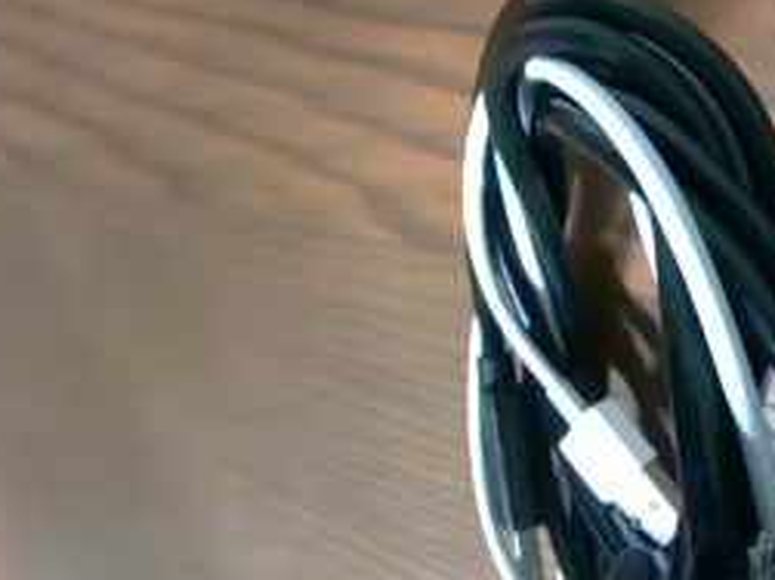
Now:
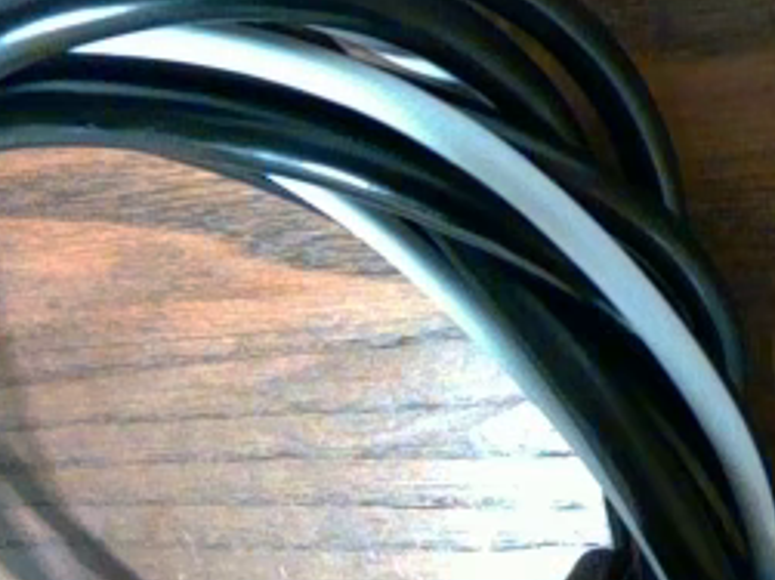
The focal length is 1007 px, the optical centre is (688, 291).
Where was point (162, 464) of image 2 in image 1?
out of view
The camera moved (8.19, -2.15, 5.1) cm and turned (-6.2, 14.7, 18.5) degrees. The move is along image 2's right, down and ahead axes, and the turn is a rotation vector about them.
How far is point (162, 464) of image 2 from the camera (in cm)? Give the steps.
In image 1: out of view, so can't triangulate
Depth by eye ≈ 10.9 cm
